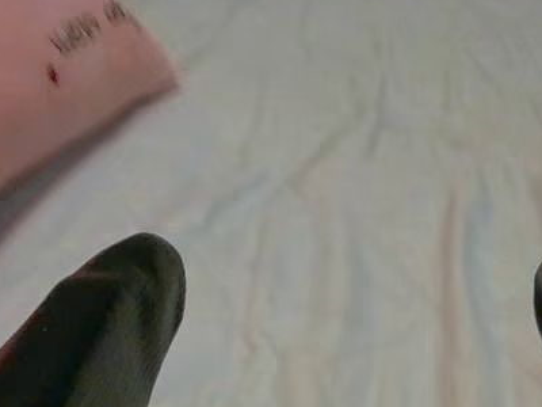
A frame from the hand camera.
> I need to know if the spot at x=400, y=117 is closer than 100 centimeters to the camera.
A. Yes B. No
A
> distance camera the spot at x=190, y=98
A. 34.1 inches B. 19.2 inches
B
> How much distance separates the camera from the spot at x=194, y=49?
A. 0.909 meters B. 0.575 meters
B
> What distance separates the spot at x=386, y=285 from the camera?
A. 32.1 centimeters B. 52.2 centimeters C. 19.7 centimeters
A
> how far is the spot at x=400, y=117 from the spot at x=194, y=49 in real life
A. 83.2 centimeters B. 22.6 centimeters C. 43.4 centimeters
B
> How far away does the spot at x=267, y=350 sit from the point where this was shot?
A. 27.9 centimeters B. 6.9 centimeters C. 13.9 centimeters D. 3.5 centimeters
A
